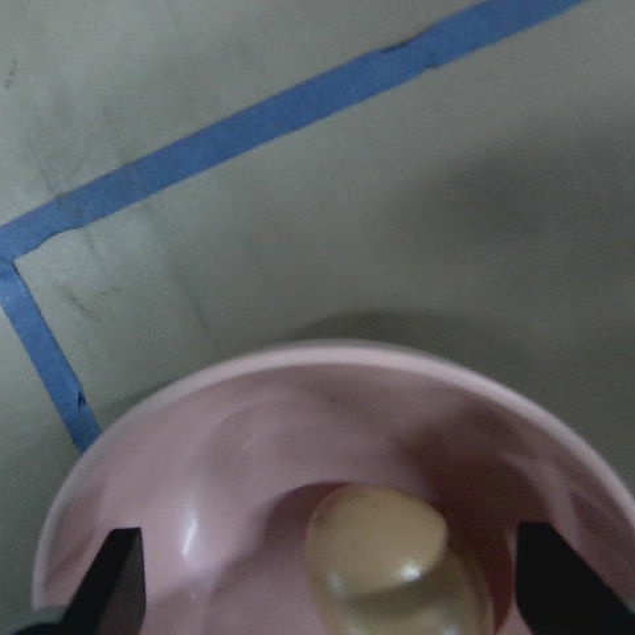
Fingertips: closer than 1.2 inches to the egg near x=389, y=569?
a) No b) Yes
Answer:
b
